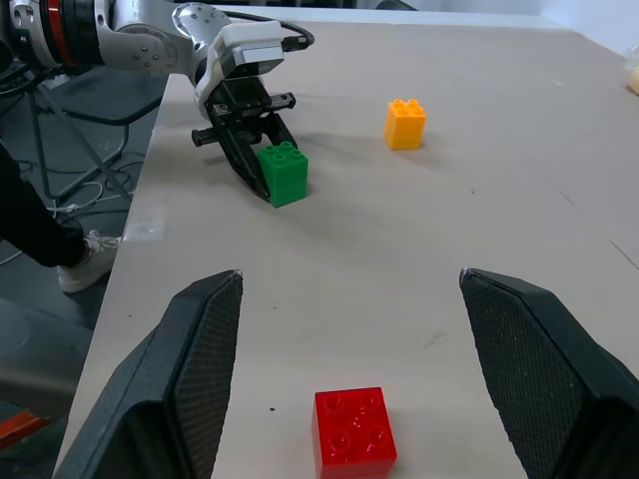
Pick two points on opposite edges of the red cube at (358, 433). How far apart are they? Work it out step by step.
Real size ≈ 3.3 cm
Endpoints: (314, 433), (392, 433)
Apparent size = 392 - 314 = 78 px
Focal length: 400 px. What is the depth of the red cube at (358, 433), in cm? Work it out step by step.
Distance from the camera = focal length · real size / apparent size = 400 · 3.3 / 78 = 16.9 cm
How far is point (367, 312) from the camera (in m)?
0.247
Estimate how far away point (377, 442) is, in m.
0.161
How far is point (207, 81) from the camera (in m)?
0.313
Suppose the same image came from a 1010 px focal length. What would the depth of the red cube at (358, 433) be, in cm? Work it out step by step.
Distance from the camera = focal length · real size / apparent size = 1010 · 3.3 / 78 = 42.7 cm
